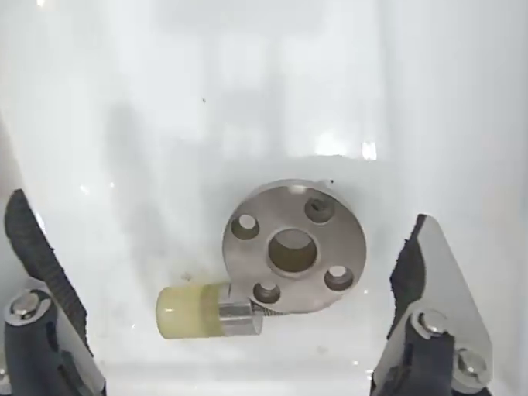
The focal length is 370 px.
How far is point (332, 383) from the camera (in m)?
0.18
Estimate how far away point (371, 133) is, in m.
0.15
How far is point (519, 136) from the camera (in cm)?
13.5
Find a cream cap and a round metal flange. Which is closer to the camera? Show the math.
Cream cap: at (207, 313), depth ≈ 17.0 cm
Round metal flange: at (293, 256), depth ≈ 14.9 cm
Compare the depths: 14.9 < 17.0
Closer: round metal flange
